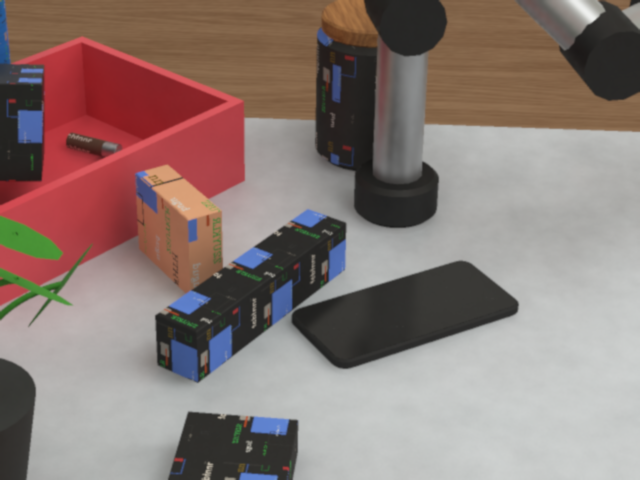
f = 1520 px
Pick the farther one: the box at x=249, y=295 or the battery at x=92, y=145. The battery.
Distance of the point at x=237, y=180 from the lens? 1290 mm.
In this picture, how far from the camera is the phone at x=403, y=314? 1107 mm.
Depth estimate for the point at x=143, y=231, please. 1179 mm.
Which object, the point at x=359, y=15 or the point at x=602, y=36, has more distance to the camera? The point at x=359, y=15.
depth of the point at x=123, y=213 1193 mm.
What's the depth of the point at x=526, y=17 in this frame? 3340 mm.
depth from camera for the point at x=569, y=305 1137 mm.
